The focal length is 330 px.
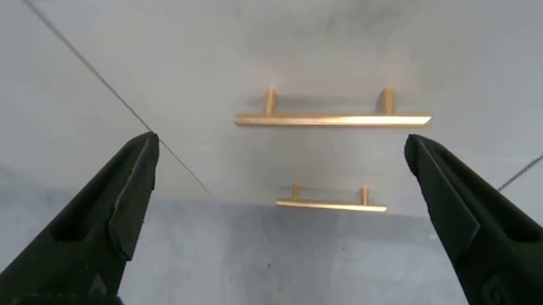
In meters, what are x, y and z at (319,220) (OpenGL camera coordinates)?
(0.100, -0.141, -0.696)

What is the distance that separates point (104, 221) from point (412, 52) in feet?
0.825

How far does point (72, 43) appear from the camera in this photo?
0.277 metres

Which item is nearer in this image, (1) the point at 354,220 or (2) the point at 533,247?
(2) the point at 533,247

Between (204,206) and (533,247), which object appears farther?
(204,206)

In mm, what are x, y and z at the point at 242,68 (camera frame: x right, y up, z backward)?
(-26, 74, -289)

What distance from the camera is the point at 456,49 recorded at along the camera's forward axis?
252 mm

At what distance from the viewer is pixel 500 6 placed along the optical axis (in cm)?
21.7

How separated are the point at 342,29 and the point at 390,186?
306mm

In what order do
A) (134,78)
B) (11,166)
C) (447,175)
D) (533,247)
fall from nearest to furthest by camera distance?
(533,247)
(447,175)
(134,78)
(11,166)

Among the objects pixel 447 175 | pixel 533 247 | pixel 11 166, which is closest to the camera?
pixel 533 247

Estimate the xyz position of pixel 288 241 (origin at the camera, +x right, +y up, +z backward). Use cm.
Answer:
(3.4, -18.4, -68.9)

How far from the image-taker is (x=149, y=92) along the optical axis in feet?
1.103

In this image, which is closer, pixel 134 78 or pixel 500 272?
pixel 500 272

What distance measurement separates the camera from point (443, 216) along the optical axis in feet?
0.332

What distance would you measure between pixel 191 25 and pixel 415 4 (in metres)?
0.159

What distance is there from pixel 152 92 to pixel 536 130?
392 millimetres

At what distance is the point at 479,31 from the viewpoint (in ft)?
0.772

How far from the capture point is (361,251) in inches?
25.79

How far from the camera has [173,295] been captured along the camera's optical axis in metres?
0.691

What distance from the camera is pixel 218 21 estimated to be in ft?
0.797

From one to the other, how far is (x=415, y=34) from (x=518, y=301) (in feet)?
0.698

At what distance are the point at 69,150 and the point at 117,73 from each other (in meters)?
0.281
